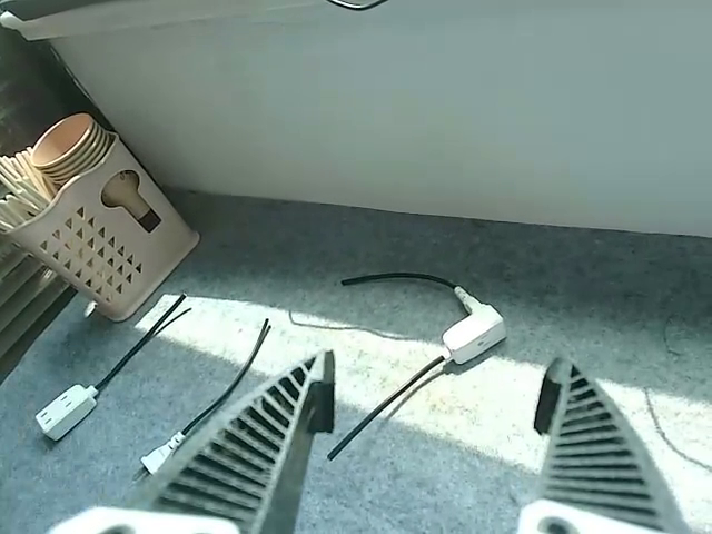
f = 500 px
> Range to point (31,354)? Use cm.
Approximately 57.9 cm
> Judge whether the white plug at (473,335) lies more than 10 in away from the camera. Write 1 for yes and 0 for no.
1
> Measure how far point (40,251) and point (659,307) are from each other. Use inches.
Approximately 21.2 in
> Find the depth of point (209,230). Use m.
Approximately 0.614 m
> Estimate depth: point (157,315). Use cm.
Approximately 55.4 cm
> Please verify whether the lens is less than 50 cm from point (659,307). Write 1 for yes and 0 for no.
1
